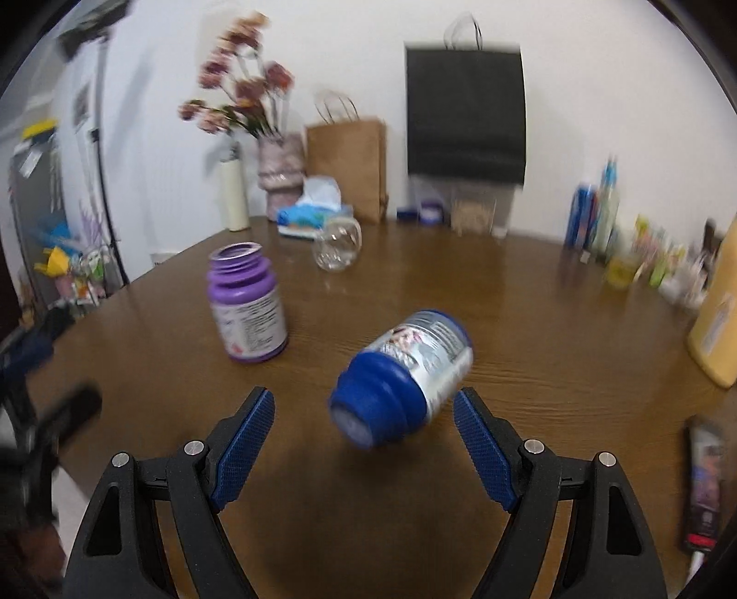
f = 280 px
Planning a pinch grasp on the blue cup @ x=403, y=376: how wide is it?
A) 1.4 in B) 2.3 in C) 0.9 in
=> B) 2.3 in
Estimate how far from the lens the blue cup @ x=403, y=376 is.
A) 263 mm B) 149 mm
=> B) 149 mm
